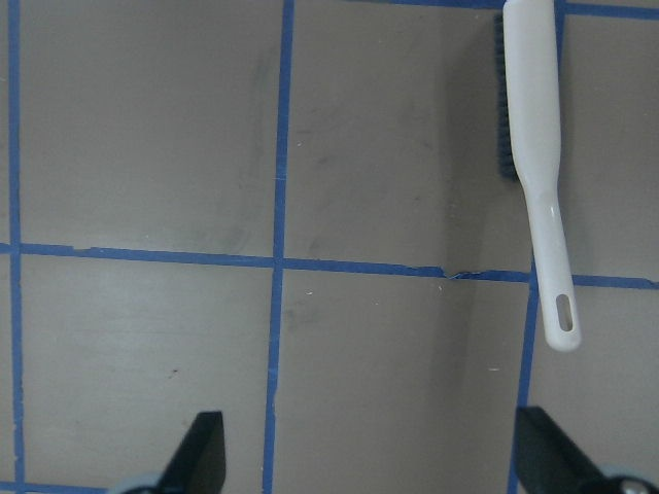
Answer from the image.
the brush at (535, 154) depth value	15 inches
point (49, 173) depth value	17 inches
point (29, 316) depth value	18 inches
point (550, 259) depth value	14 inches
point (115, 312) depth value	18 inches
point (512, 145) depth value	15 inches
